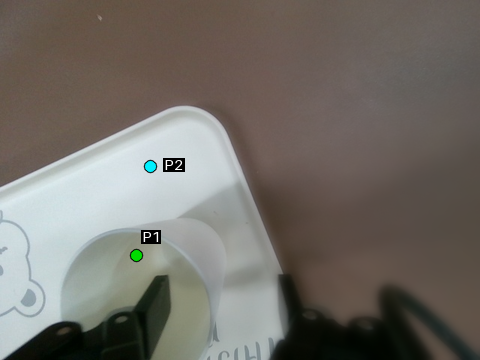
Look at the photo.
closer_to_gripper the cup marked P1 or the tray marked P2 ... the cup
